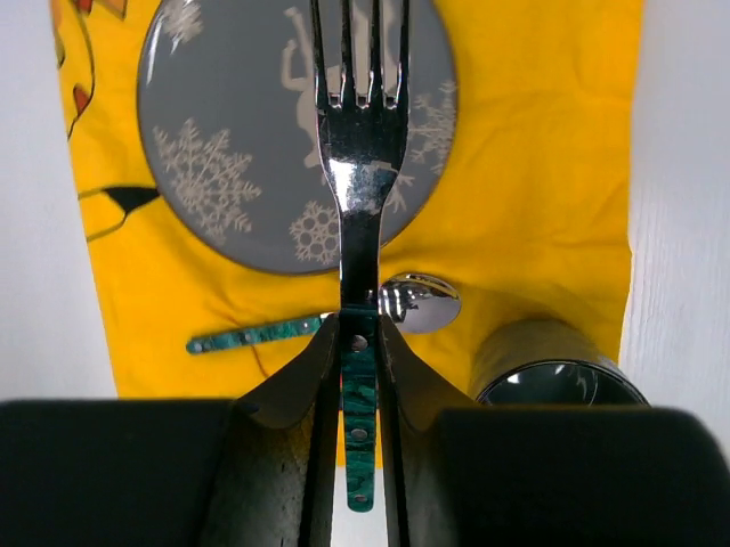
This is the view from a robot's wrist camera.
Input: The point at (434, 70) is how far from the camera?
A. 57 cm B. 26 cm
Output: B
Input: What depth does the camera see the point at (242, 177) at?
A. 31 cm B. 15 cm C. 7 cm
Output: A
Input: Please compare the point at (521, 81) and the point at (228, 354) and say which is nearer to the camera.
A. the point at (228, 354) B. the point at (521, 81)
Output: B
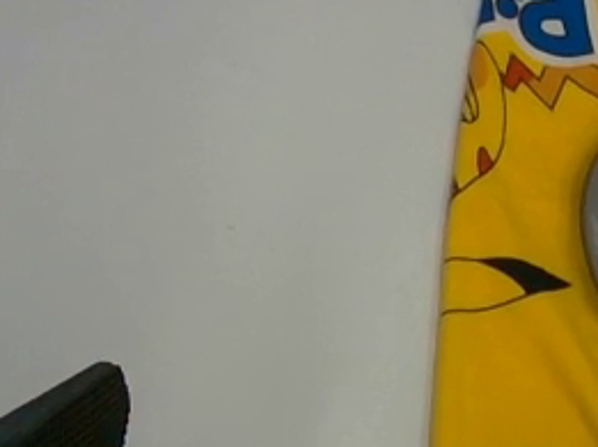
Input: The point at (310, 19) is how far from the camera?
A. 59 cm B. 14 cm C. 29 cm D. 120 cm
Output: A
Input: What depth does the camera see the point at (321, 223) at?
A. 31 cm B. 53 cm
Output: B
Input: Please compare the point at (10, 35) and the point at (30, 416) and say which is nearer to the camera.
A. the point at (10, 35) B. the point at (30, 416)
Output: B
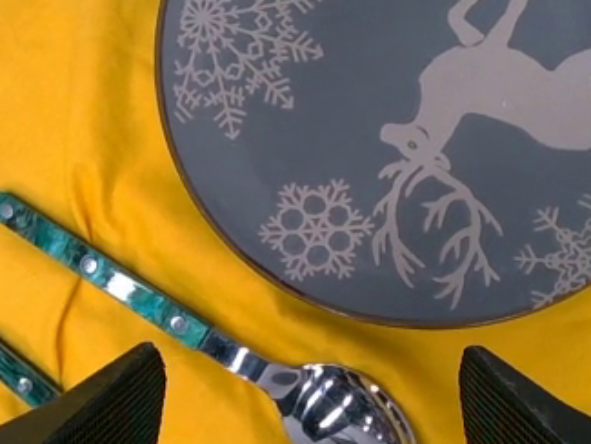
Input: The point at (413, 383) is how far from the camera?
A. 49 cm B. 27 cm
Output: B
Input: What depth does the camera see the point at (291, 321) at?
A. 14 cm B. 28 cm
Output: B
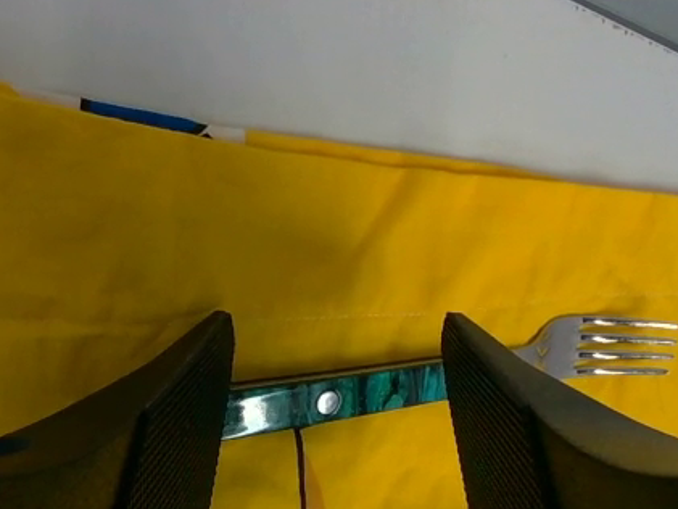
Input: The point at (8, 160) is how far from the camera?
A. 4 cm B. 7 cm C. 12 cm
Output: C
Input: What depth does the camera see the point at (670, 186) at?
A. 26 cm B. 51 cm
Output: A
